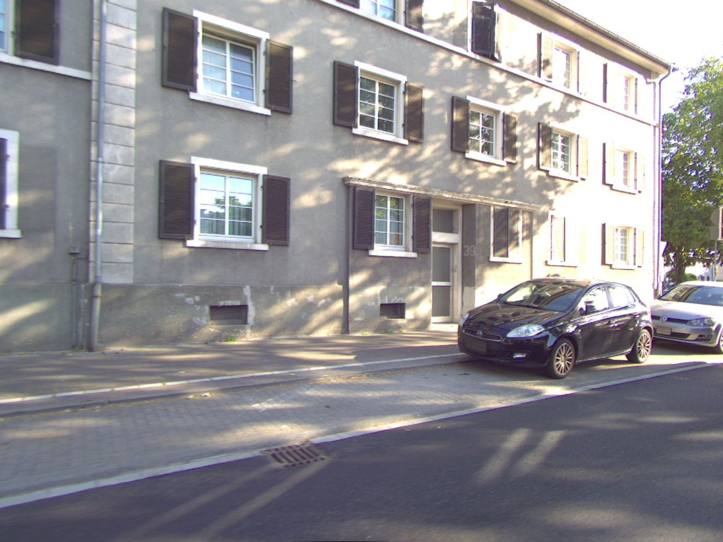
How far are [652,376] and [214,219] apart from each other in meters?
8.45

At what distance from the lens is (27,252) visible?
7.35 m

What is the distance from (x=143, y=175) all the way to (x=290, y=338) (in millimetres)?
4136

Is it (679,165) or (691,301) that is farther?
(679,165)

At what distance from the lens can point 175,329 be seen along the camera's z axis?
8.45 metres

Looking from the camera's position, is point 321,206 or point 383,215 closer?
point 321,206

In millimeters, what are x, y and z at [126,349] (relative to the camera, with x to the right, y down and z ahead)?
(-4100, 1325, 7600)

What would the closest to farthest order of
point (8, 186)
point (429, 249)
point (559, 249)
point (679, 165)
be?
1. point (8, 186)
2. point (429, 249)
3. point (559, 249)
4. point (679, 165)

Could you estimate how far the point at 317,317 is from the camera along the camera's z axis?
1014cm

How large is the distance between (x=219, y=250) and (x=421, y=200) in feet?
17.8

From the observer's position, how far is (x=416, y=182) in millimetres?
11531

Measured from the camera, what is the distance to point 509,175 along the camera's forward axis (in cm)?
1393

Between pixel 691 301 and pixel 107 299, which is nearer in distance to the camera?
pixel 107 299

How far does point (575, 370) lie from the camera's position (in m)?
7.34

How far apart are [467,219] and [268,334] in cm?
670

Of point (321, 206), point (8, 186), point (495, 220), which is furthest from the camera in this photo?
point (495, 220)

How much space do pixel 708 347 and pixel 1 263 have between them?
13946 mm

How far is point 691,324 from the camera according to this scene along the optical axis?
9753 mm

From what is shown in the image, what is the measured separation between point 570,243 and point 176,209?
1283 centimetres

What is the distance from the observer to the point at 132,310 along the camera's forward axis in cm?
801

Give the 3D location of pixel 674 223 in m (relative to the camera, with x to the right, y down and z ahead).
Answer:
(22.55, -3.30, 33.03)

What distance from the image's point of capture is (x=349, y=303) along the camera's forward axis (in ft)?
34.6

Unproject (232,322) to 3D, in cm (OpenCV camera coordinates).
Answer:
(-268, 103, 912)
